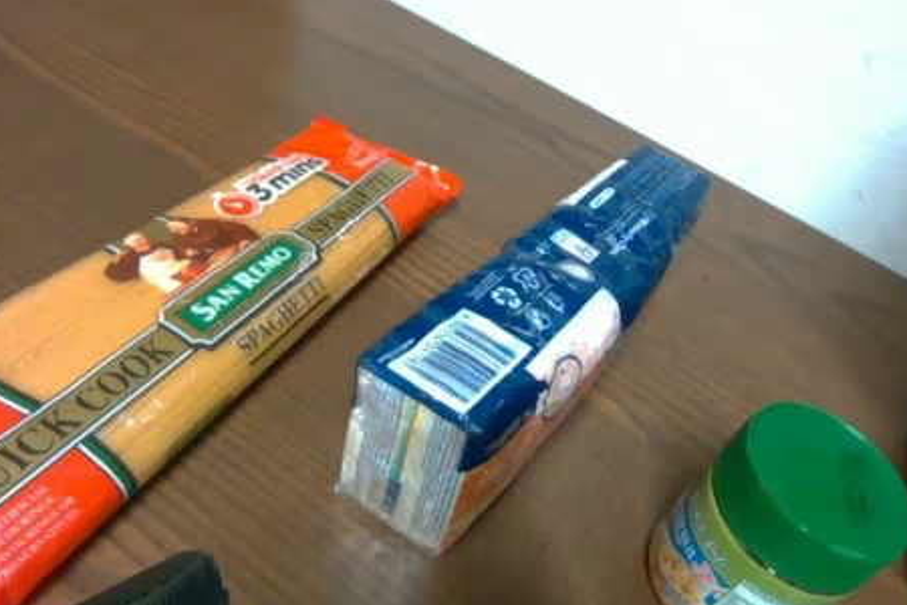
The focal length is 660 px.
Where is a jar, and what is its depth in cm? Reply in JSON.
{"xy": [774, 537], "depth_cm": 21.5}
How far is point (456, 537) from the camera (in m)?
0.251
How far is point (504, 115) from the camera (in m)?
0.533
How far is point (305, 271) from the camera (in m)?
0.292
